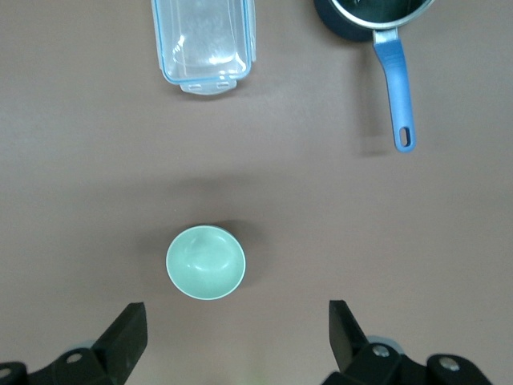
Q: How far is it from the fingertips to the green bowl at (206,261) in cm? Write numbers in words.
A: Forty-three centimetres.
